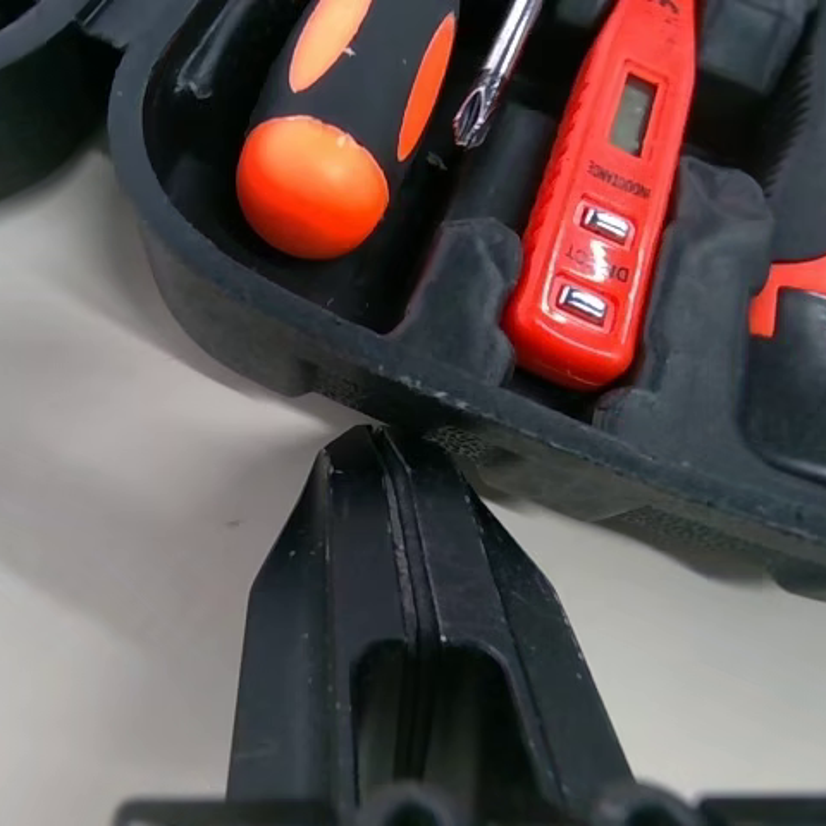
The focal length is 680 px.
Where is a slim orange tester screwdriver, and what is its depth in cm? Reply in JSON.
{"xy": [575, 310], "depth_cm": 9.0}
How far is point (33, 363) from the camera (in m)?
0.100
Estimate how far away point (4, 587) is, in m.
0.091
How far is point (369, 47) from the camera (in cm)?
9.3
